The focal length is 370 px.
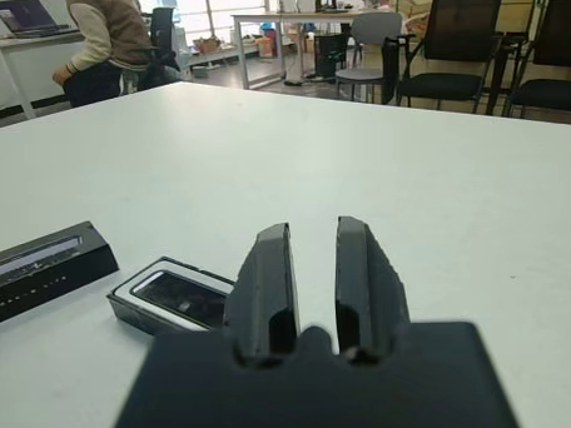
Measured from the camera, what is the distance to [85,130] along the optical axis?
0.66 m

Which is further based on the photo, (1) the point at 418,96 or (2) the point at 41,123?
(1) the point at 418,96

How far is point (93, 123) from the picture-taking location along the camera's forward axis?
0.70 metres

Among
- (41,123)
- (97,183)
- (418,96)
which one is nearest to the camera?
(97,183)

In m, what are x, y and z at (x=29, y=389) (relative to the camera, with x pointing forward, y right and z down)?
(0.220, -0.147, 0.101)

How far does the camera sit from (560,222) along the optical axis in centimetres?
31.2

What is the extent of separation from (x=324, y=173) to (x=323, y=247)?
15.0 cm

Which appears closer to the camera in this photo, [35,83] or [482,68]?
[482,68]

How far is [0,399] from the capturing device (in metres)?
0.21

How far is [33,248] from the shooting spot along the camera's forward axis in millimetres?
308

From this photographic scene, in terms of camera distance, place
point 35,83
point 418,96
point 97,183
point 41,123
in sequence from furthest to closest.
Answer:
point 35,83
point 418,96
point 41,123
point 97,183

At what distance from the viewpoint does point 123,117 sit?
71.8cm

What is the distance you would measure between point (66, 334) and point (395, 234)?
25.7cm

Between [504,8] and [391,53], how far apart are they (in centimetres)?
92.2

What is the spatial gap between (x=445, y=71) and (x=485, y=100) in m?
0.32

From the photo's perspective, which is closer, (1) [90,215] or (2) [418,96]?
(1) [90,215]

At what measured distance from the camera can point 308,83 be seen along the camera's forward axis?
3.79 metres

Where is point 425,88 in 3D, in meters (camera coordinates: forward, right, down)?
(2.163, 0.815, -0.734)

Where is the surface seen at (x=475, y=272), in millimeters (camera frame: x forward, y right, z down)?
(268, 144, 44)

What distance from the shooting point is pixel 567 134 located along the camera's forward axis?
1.616 feet

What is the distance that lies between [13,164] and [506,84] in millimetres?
2597

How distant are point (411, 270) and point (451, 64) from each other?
8.150ft

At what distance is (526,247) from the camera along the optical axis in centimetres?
28.7
